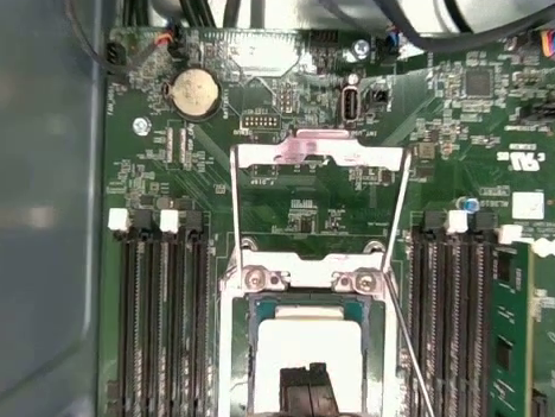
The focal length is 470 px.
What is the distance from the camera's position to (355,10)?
0.217m

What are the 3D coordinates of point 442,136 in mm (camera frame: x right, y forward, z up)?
(72, 203, 31)

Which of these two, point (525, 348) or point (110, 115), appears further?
point (110, 115)

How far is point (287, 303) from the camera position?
19.8 centimetres

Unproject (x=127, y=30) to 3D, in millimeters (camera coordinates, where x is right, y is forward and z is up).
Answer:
(-66, 204, 78)

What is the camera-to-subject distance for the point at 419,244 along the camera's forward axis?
200mm

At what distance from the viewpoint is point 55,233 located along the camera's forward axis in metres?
0.169

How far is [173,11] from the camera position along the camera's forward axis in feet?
0.720

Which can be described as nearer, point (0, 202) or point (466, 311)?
point (0, 202)

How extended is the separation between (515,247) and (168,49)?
160 millimetres

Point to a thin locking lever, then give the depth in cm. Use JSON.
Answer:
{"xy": [410, 345], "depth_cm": 20.1}

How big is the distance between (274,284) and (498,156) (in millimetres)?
112

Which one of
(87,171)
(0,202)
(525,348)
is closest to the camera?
(0,202)

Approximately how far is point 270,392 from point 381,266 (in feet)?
0.225

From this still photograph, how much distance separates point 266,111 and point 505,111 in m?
0.105

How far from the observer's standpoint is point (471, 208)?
195mm

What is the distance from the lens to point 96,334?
0.204m

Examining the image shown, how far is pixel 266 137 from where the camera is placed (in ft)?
0.669

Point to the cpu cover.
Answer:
[311, 152]
